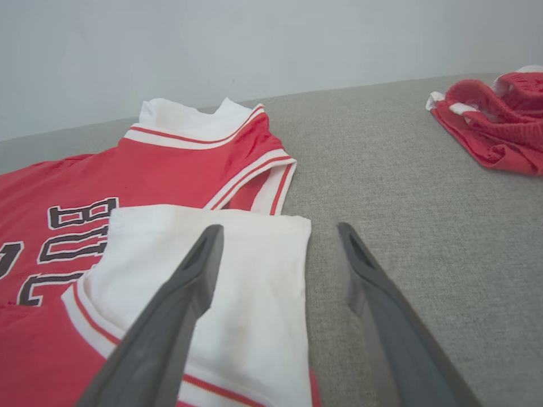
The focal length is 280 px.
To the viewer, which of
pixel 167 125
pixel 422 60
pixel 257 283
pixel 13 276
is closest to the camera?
pixel 257 283

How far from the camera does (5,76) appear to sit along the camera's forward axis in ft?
2.061

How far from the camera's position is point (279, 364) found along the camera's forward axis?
0.396 ft

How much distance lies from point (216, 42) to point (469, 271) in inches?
23.08

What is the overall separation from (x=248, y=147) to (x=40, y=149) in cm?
31.0

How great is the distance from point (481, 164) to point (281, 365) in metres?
0.204

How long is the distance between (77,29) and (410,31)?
63.9 centimetres

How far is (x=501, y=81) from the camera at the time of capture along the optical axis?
0.231 meters

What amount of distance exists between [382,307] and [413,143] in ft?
0.685

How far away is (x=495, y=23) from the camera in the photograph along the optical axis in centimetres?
48.8

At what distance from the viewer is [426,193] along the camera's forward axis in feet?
0.626

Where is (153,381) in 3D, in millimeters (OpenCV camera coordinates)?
(-25, 38, 57)

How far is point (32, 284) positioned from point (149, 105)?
0.654 ft

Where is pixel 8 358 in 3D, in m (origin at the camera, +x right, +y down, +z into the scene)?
(-0.139, 0.081, 0.142)

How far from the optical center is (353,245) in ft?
0.312

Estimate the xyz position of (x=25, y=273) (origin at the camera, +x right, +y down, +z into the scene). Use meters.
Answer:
(-0.172, 0.049, 0.196)

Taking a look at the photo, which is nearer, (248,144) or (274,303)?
(274,303)

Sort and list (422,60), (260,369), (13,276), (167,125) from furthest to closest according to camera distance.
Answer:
(422,60)
(167,125)
(13,276)
(260,369)

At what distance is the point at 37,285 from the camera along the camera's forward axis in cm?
18.7

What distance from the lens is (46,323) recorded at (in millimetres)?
154

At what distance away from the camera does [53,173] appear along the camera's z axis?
0.294m

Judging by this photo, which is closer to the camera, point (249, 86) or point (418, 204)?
point (418, 204)

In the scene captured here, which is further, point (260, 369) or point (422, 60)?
point (422, 60)
